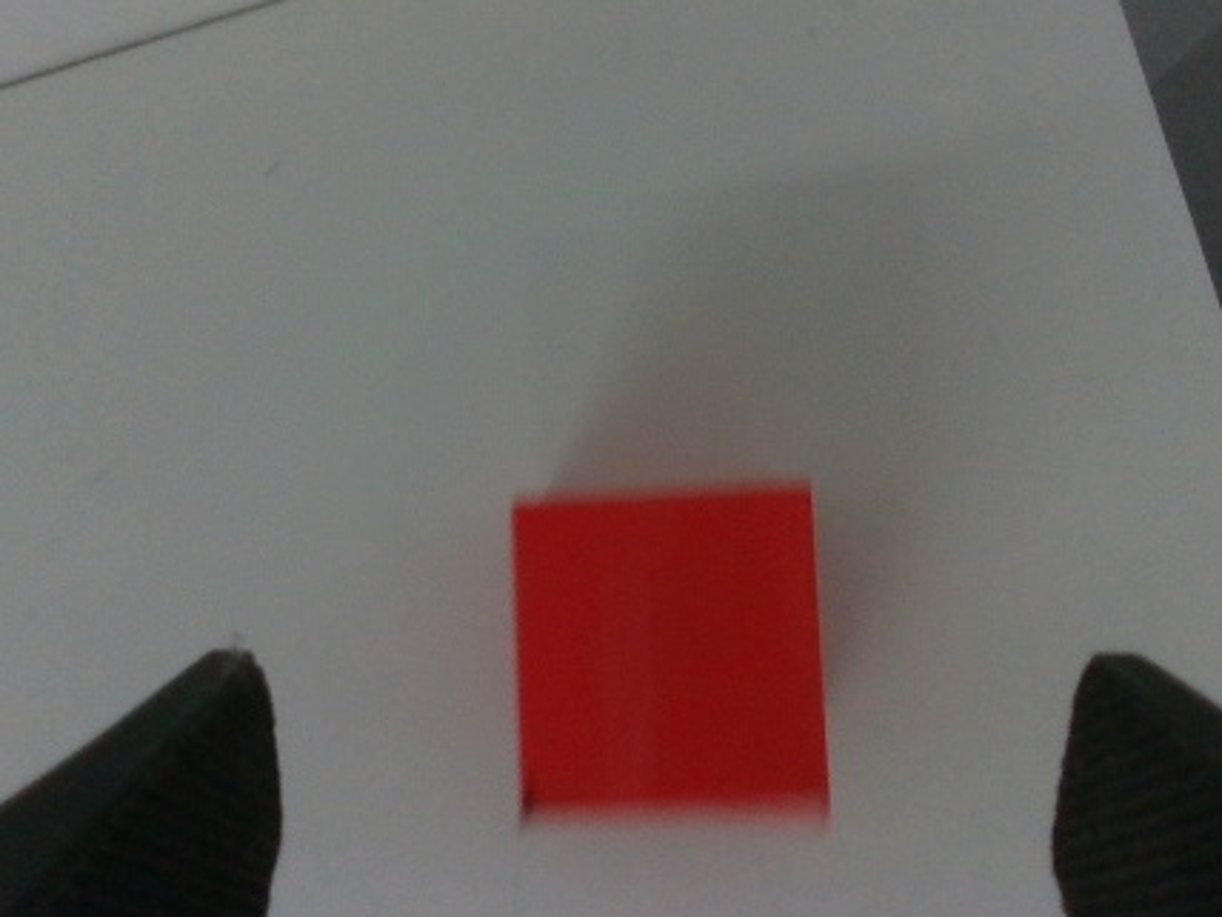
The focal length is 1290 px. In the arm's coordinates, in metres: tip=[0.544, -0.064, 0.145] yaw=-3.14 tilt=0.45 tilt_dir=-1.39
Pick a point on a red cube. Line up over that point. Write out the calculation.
Red cube: pixel (666, 578)
Going straight down, the gripper lands at: (684, 649)
Error right in the picture ≈ -0.004 m
Error up in the picture ≈ 0.012 m
Picture right, in the arm's axes = (cos(yaw), sin(yaw)) = (cos(-3.14), sin(-3.14)) = (-1.000, -0.002)
Picture up, in the arm's axes = (-sin(yaw), cos(yaw)) = (0.002, -1.000)
Move = error right × picture right + error up × picture up = -0.004 × (-1.000, -0.002) + 0.012 × (0.002, -1.000) = (0.004, -0.012) m
Goal = tip + move = (0.544, -0.064) + (0.004, -0.012) = (0.548, -0.076) m
Distance to move = √(0.004² + (-0.012)²) = 0.013 m
Lined up before the move (within 0.02 m)? 0.013 < 0.02, so yes
